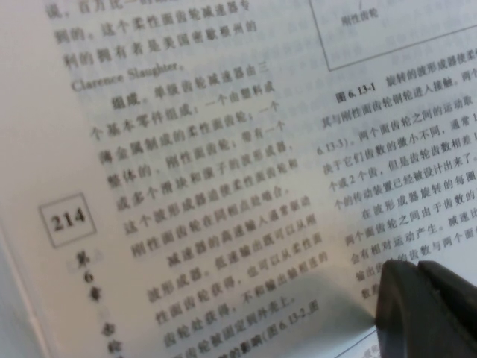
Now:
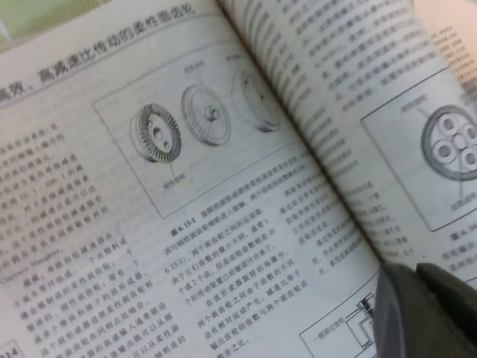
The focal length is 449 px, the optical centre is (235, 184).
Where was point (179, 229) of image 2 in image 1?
[350, 94]
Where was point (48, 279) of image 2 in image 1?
[154, 108]
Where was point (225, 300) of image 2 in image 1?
[389, 216]
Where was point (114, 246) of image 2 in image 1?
[255, 90]
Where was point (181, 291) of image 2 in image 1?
[332, 188]
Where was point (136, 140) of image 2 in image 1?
out of view
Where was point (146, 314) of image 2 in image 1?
[284, 207]
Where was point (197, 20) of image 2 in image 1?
out of view
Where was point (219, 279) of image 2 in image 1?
[388, 184]
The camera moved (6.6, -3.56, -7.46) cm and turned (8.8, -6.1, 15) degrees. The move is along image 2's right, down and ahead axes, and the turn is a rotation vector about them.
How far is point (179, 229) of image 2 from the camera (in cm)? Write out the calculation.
In image 1: (350, 94)
Lens distortion: small
Without the rotation = (350, 94) rotated by (-8.8, 6.1, -15) degrees = (380, 129)
Shift in x = 380 − 179 = 201 px
Pixels from centre = 380 − 235 = 145 px
Depth = (focal length × move right − pixels from centre × move ahead) / shift = (449 × 6.6 − 145 × (-7.46)) / 201 = (2963.4 − (-1081.7)) / 201 = 4045.1 / 201 = 20.1 cm
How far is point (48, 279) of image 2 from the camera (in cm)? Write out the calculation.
In image 1: (154, 108)
Lens distortion: small
Without the rotation = (154, 108) rotated by (-8.8, 6.1, -15) degrees = (195, 194)
Shift in x = 195 − 48 = 147 px
Pixels from centre = 195 − 235 = -40 px
Depth = (focal length × move right − pixels from centre × move ahead) / shift = (449 × 6.6 − (-40) × (-7.46)) / 147 = (2963.4 − 298.4) / 147 = 2665 / 147 = 18.1 cm
